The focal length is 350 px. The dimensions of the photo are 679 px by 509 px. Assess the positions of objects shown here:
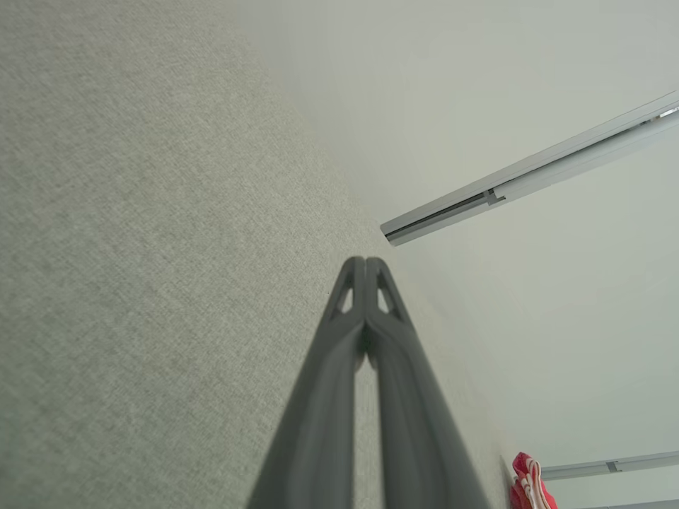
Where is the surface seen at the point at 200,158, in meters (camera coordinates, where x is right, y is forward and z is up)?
(-0.088, 0.227, 0.062)

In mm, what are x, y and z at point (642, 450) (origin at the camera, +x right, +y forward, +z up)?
(929, 963, -610)

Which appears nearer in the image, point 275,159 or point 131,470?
point 131,470

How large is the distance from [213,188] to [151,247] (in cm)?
6.3

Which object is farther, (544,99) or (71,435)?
(544,99)

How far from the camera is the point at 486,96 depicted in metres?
0.575

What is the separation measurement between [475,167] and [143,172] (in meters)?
0.603

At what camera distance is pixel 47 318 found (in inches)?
5.37

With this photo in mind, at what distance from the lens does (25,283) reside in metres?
0.135

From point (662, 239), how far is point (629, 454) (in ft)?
2.583

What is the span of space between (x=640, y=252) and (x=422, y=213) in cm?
46.6

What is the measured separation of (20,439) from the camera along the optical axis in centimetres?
12.0

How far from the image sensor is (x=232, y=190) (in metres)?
0.238

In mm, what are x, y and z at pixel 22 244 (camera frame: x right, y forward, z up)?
(-120, 138, 4)

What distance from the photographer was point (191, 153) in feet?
0.730

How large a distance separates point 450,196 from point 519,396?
65.9 cm

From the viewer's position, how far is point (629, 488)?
1.029 metres

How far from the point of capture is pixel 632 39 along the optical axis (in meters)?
0.476

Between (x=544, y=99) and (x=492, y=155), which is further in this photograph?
(x=492, y=155)

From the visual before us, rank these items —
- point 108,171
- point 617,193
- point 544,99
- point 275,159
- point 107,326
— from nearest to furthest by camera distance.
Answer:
point 107,326 < point 108,171 < point 275,159 < point 544,99 < point 617,193

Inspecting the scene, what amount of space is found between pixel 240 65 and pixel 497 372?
95.2cm

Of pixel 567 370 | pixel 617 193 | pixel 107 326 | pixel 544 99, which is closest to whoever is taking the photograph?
pixel 107 326

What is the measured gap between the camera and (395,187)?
0.712m
